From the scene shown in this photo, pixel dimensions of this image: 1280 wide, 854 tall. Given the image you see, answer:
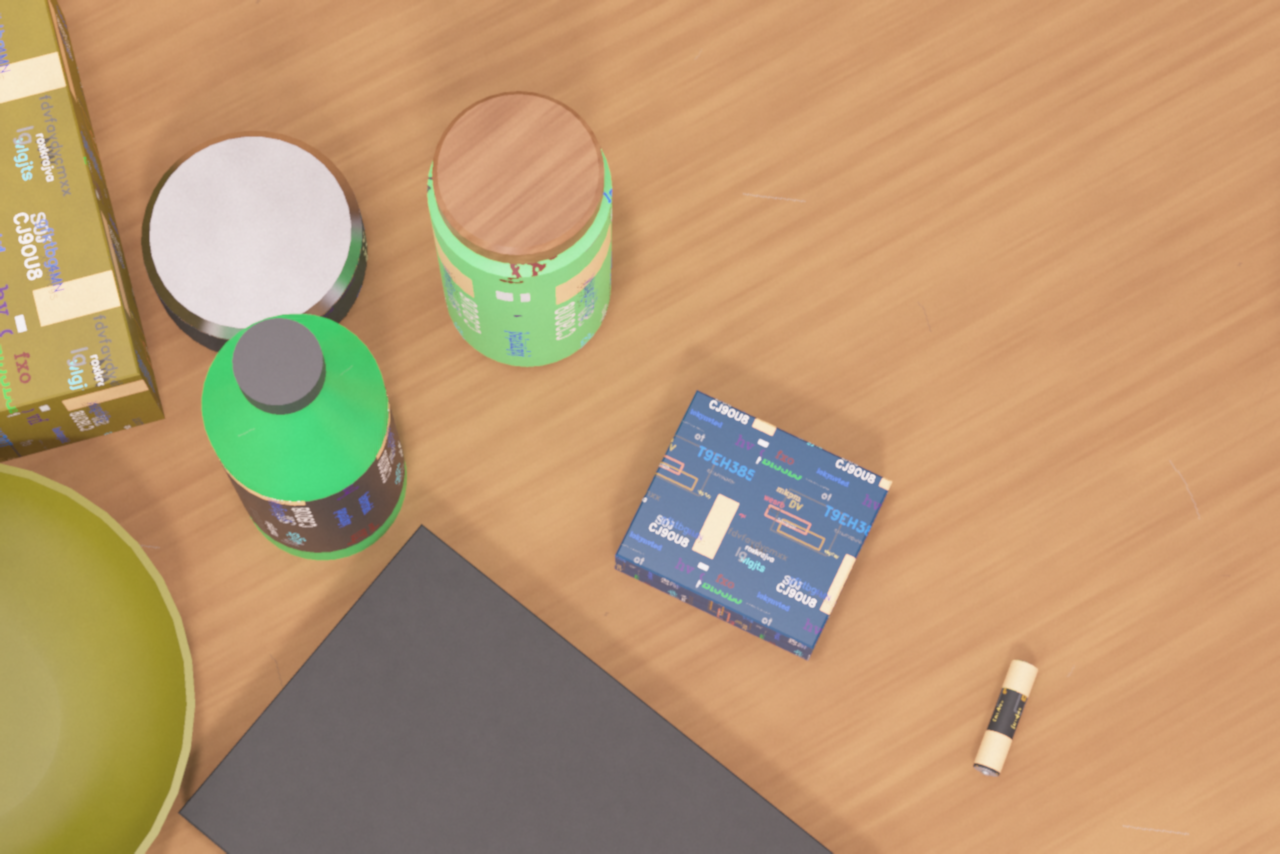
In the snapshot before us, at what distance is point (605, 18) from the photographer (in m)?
1.194

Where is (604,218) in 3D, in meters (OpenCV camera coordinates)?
(-0.013, -0.073, 1.042)

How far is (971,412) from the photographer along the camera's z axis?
1.156m

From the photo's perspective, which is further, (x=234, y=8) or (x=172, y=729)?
(x=234, y=8)

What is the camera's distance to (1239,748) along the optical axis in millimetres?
1124

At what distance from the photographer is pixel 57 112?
111.1cm

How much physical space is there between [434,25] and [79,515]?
248mm

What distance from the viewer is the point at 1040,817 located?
111.7 centimetres

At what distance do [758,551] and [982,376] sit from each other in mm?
121

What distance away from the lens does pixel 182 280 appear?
1128 millimetres

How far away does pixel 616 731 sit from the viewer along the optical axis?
1099 millimetres

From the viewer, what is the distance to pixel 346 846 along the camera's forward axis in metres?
1.087

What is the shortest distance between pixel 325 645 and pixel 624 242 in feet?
0.662

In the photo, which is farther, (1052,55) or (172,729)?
(1052,55)

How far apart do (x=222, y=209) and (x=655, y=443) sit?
0.190 metres

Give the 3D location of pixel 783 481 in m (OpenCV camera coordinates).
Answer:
(0.054, 0.021, 1.119)

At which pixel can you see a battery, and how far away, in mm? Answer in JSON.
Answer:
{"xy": [1005, 718], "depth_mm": 1115}

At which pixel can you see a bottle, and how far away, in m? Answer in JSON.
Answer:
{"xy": [306, 435], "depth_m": 1.004}

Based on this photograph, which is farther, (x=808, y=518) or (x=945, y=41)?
(x=945, y=41)
